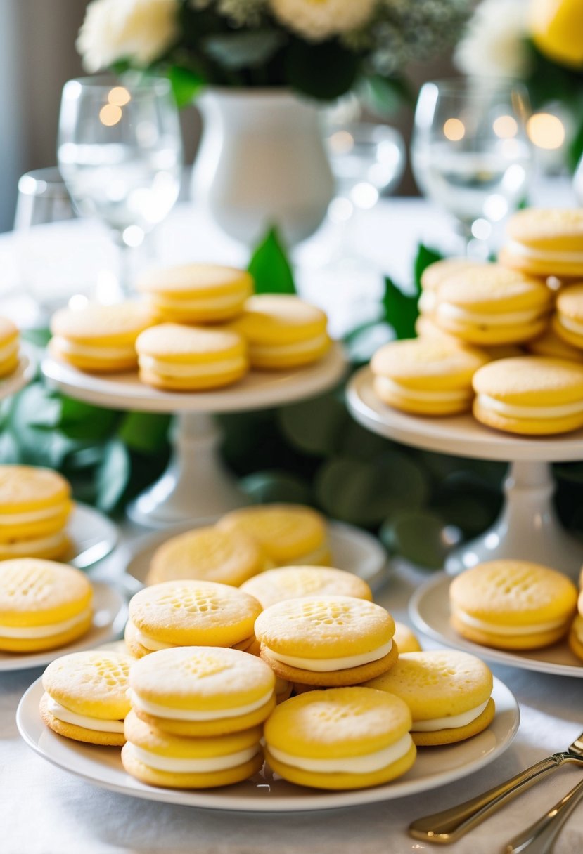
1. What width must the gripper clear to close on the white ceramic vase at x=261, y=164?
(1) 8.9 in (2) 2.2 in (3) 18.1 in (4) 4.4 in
(4)
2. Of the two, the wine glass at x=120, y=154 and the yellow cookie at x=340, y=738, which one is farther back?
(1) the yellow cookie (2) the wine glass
(2)
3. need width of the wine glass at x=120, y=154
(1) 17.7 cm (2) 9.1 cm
(2)
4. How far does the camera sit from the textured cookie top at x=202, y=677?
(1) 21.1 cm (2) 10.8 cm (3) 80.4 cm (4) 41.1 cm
(3)
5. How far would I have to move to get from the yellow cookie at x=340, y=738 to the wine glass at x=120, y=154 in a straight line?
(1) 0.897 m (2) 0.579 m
(2)
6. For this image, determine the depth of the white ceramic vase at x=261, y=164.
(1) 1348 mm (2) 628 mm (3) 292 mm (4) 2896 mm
(1)
